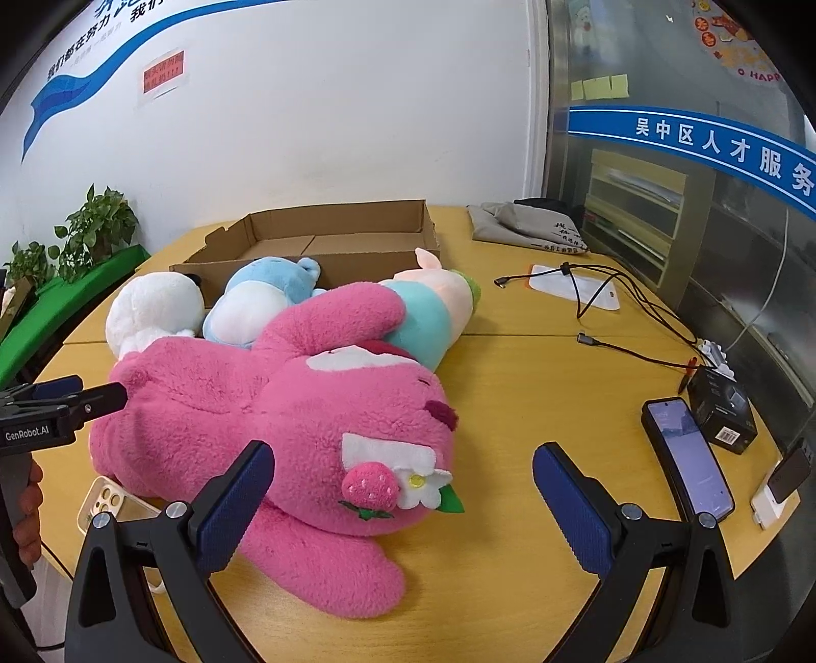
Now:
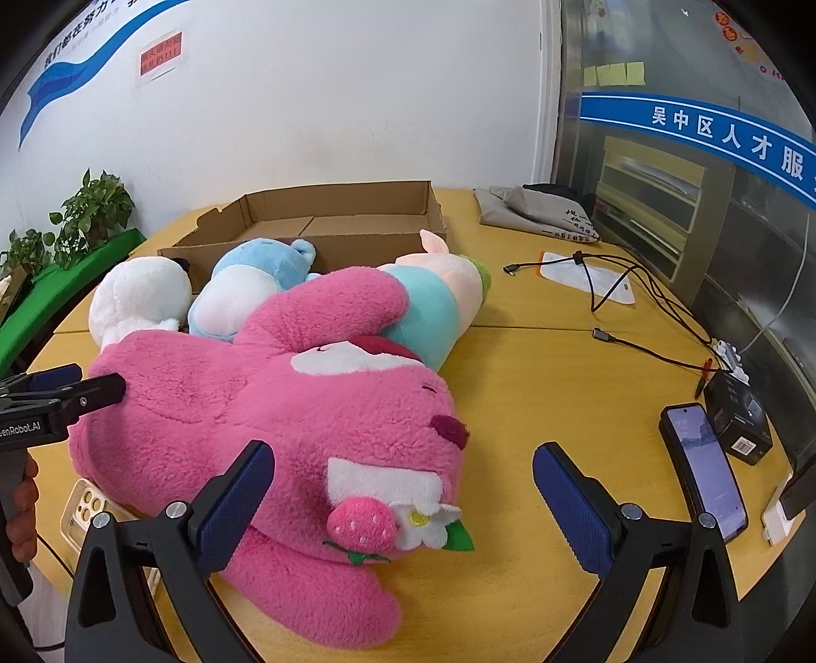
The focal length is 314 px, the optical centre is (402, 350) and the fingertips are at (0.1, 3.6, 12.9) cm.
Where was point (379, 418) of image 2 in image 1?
[382, 403]
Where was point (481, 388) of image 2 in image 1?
[472, 392]
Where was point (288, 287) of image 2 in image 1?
[298, 301]
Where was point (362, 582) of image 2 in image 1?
[369, 551]
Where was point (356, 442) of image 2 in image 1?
[364, 420]
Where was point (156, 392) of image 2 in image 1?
[188, 388]
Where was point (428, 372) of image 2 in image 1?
[423, 369]
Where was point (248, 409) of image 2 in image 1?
[271, 400]
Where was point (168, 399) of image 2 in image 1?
[199, 394]
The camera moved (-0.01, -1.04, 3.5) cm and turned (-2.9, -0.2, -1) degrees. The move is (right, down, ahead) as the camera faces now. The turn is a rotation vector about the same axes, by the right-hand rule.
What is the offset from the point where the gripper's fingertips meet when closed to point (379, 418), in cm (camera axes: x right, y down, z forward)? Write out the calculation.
Match in image 1: (382, 403)
Lens distortion: small
Corrected for the turn = (382, 403) rotated by (2.9, 0.2, 1) degrees = (382, 386)
Disparity in y = 386 - 418 = -32 px
Pixels from centre = 386 - 350 = 36 px
Depth = (focal length * move down - pixels from centre * move ahead) / disparity = (314 * (-1.04) - 36 * 3.5) / (-32) = (-326.56 - 126) / (-32) = -452.56 / (-32) = 14.1 cm
Right of the camera = (x - centre x) * depth / focal length = (379 - 402) * 14.1 / 314 = -1.0 cm
Down from the camera = (y - centre y) * depth / focal length = (418 - 350) * 14.1 / 314 = 3.1 cm
From the fingertips = (right, down, depth) - fingertips = (-1.0, 3.1, 14.1) - (0.1, 3.6, 12.9) = (-1.1, -0.5, 1.2) cm
Would closing now pinch that exact spot? maybe
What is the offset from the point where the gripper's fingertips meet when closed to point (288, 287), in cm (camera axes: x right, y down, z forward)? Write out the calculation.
Match in image 1: (298, 301)
Lens distortion: too large to triangulate
Depth by eye ≈ 31.3 cm
Right of the camera ≈ -12.2 cm
Down from the camera ≈ -6.7 cm
From the fingertips = (right, down, depth) - fingertips = (-12.2, -6.7, 31.3) - (0.1, 3.6, 12.9) = (-12.3, -10.3, 18.4) cm
Would closing now pinch that exact spot? no
